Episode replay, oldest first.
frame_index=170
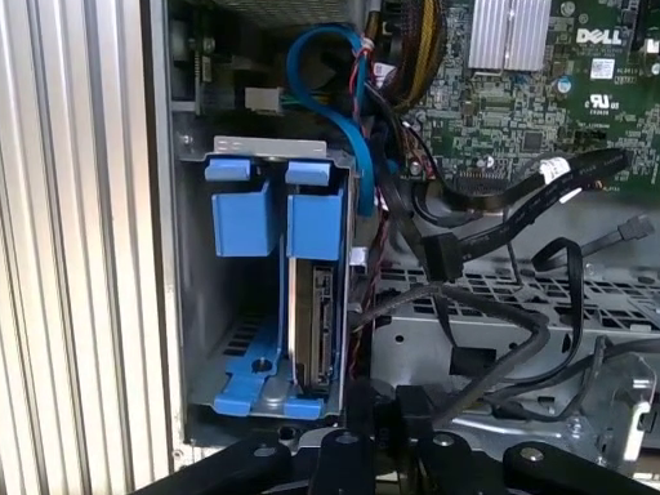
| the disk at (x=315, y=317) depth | 22.1 cm |
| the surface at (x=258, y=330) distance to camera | 29.7 cm |
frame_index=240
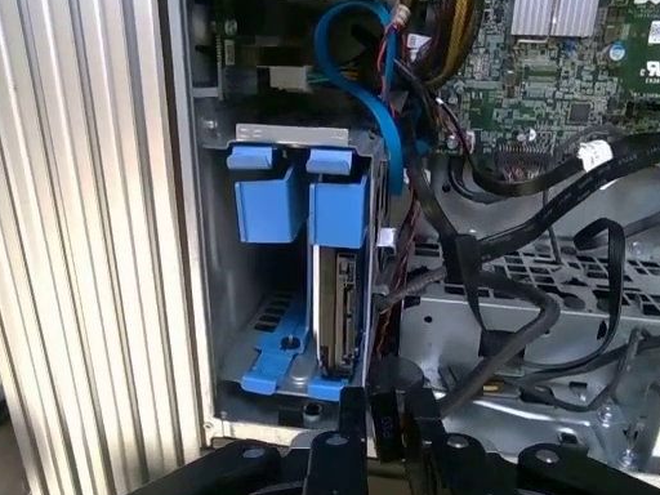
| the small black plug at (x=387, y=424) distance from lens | 15.0 cm |
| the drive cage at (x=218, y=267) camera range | 23.8 cm |
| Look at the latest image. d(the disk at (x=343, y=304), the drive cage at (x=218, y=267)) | 6.2 cm |
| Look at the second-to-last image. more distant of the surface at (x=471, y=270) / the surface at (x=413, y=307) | the surface at (x=471, y=270) |
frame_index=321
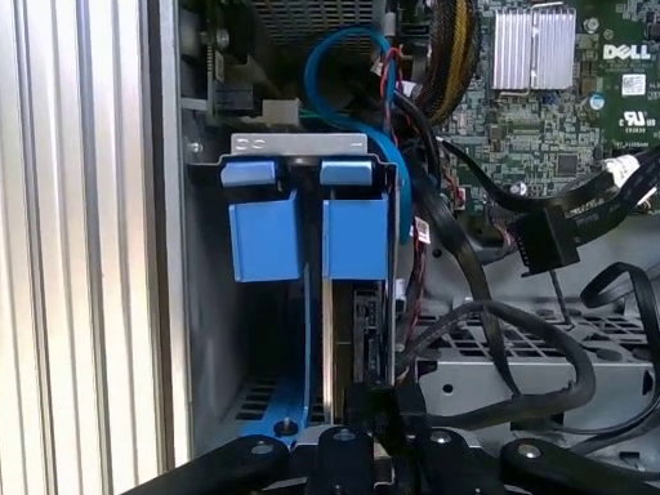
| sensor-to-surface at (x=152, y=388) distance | 34.3 cm |
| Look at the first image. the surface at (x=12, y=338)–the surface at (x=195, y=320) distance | 26.1 cm |
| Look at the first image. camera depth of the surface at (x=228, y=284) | 28.6 cm |
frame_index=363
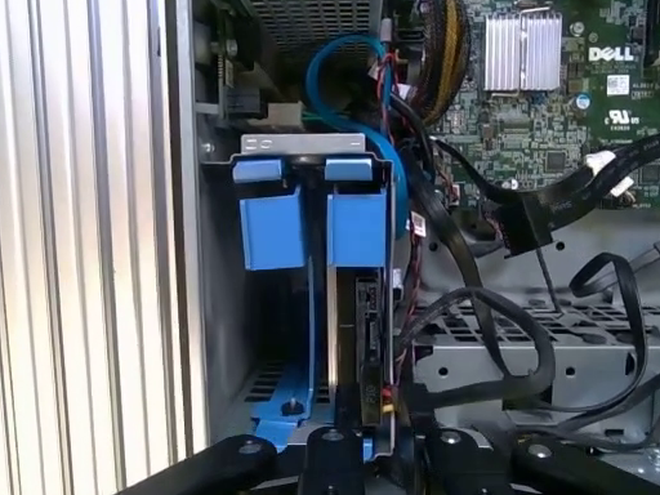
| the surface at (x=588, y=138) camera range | 30.4 cm |
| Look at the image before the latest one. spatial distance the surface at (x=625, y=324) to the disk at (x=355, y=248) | 20.0 cm |
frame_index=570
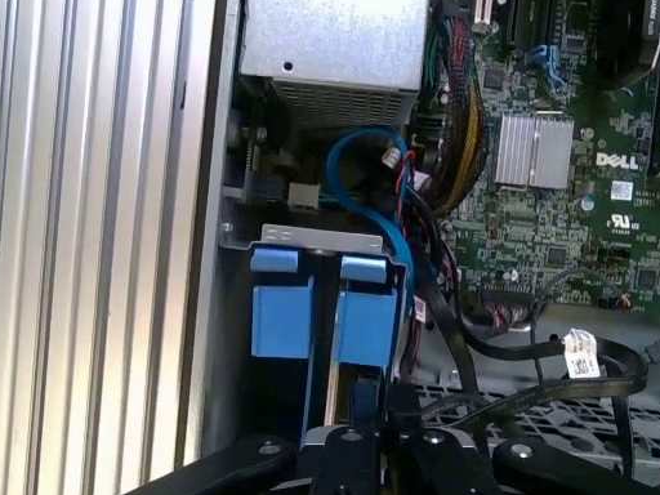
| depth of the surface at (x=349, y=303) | 18.5 cm |
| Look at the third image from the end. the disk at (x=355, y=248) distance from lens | 16.6 cm |
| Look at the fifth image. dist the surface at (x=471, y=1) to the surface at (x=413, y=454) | 28.4 cm |
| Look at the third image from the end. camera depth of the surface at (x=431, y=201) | 20.2 cm |
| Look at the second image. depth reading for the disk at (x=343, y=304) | 22.1 cm |
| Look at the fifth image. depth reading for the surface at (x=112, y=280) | 35.0 cm |
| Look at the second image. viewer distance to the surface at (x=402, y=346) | 28.2 cm |
